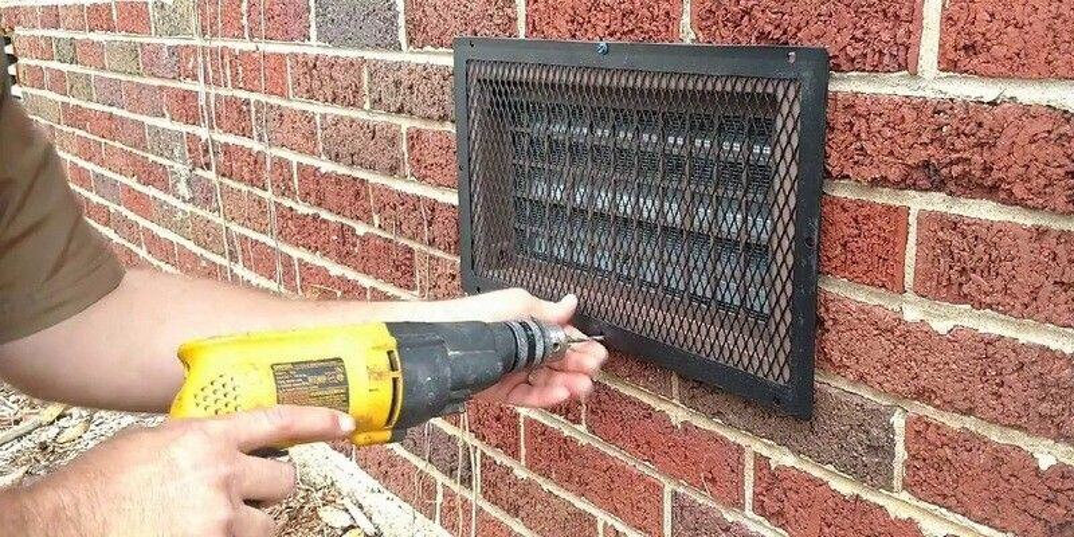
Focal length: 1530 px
the dark brown brick @ (816,438) distance from viewpoint: 1.044 metres.
est. distance the dark brown brick @ (816,438) to the surface at (874,398): 0.059 metres.
larger camera distance the surface at (518,349) or the surface at (571,431): The surface at (571,431).
the foundation vent cover vs the surface at (333,67) farther: The surface at (333,67).
the surface at (874,398) distance from lens: 1.004 metres.
real distance the foundation vent cover @ (654,196) to the surface at (333,67): 0.470 metres.
the surface at (518,349) distance from the surface at (571,431): 0.190 metres.
